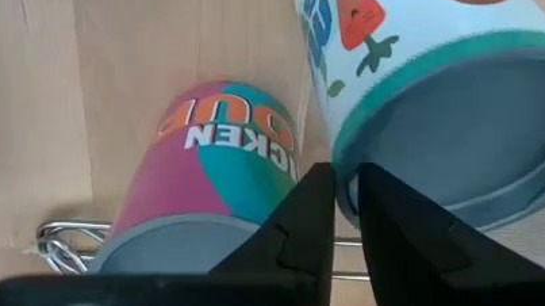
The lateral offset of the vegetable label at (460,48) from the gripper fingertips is 0.022 m to the right.
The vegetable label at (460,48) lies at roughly 0.088 m from the camera.
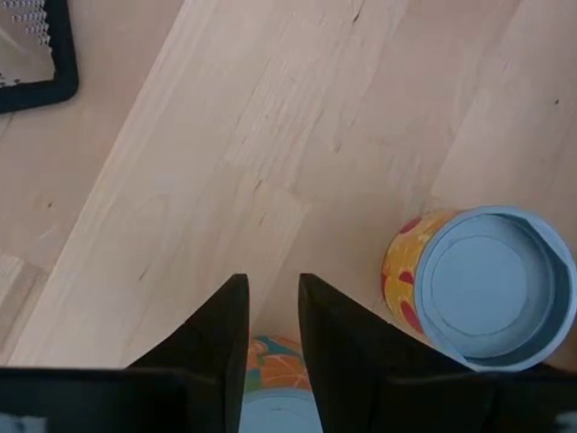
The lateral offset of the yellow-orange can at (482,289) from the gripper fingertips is 0.090 m to the right.
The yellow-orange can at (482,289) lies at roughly 0.157 m from the camera.
